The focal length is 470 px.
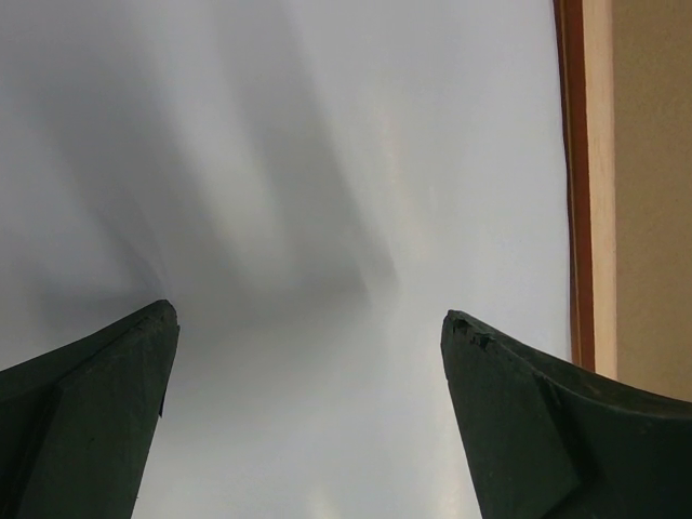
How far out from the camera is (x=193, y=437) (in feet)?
0.534

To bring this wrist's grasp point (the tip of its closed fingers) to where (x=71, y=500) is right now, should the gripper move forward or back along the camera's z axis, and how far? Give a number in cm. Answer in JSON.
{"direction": "back", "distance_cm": 6.4}

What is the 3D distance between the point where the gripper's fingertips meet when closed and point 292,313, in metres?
0.019

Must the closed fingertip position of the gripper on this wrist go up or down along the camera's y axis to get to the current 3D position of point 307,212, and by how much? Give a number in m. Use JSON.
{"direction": "up", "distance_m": 0.035}

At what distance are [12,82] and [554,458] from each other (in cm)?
15.0

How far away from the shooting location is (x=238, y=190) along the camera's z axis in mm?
147

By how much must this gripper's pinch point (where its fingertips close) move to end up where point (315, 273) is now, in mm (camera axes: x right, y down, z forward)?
(2, -14, 18)

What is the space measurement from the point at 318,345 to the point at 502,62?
0.126 metres

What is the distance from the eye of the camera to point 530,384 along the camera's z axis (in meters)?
0.091

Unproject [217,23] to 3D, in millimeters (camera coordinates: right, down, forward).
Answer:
(-37, -69, 133)

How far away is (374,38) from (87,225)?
0.108 m

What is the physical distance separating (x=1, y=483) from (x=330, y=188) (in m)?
0.121

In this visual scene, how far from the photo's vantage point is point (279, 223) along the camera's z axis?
0.156 meters

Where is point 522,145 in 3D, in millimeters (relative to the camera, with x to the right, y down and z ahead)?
(71, -46, 192)

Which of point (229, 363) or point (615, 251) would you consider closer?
point (229, 363)

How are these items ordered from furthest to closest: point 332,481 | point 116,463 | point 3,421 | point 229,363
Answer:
1. point 332,481
2. point 229,363
3. point 116,463
4. point 3,421

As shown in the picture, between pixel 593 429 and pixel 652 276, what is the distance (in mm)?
217

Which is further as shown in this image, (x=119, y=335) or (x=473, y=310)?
(x=473, y=310)

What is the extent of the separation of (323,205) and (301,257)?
0.065 ft

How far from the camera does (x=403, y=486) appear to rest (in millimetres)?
214

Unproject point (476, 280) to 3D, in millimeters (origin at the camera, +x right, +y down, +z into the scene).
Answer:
(54, 9, 201)

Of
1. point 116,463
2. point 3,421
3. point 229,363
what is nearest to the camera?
point 3,421

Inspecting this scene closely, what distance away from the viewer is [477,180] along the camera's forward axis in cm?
18.7

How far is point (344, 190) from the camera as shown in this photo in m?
0.163

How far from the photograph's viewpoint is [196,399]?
16.0cm

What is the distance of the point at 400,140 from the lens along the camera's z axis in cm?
16.8

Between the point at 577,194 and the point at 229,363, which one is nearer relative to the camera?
the point at 229,363
